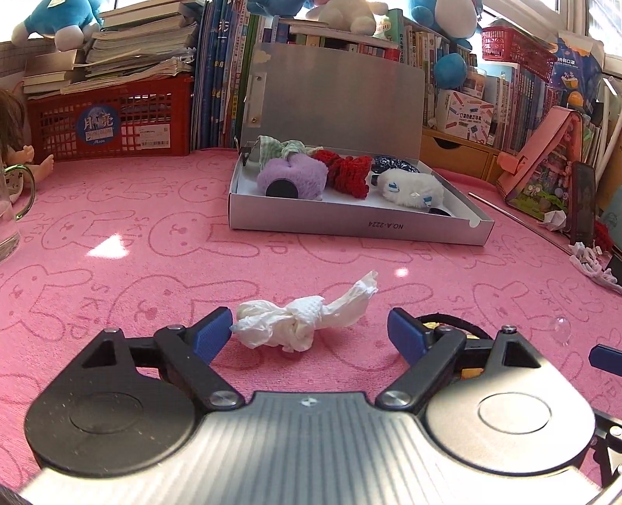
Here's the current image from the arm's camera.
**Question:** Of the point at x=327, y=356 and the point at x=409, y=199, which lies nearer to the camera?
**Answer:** point at x=327, y=356

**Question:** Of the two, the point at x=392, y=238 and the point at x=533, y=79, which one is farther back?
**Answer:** point at x=533, y=79

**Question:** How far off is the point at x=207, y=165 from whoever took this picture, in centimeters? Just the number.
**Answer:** 41.8

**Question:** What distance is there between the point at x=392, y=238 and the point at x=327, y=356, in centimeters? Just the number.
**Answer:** 16.2

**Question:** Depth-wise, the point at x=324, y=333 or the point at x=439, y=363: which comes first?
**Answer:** point at x=439, y=363

